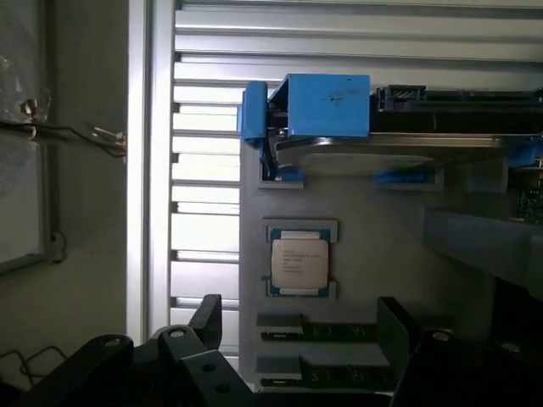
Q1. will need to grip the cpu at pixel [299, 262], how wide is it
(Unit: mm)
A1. 43

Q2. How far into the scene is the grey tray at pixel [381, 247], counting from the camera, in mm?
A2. 261

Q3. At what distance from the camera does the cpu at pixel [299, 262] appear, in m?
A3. 0.251

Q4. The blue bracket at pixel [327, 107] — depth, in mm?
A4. 106

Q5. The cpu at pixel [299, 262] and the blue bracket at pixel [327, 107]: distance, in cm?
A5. 16.3

